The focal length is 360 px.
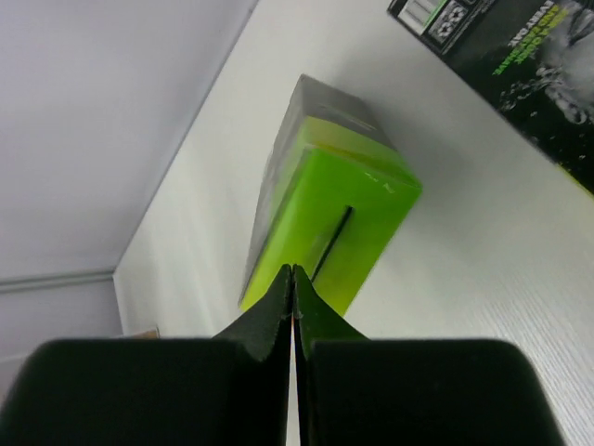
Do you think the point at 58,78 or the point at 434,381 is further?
the point at 58,78

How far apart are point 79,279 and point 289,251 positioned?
914 mm

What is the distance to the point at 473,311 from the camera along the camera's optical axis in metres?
0.24

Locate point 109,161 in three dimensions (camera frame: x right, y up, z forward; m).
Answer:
(-0.319, 0.107, 0.616)

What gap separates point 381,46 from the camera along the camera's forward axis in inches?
11.36

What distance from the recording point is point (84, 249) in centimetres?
82.2

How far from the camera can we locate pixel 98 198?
0.69 m

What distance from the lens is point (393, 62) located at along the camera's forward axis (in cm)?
28.1

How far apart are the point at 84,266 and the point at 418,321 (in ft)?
2.83

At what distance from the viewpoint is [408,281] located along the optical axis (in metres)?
0.28

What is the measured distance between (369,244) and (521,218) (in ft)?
0.37

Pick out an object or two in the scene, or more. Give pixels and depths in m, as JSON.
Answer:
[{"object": "grey back wall", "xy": [102, 139], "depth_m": 0.570}]

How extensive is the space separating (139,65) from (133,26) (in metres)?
0.06

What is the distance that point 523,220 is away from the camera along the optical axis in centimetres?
21.5

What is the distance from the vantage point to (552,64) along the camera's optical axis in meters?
0.16

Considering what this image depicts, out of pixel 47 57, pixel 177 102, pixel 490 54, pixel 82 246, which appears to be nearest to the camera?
pixel 490 54

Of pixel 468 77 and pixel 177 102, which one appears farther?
pixel 177 102

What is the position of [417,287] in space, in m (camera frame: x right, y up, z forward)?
(0.091, -0.048, 0.271)
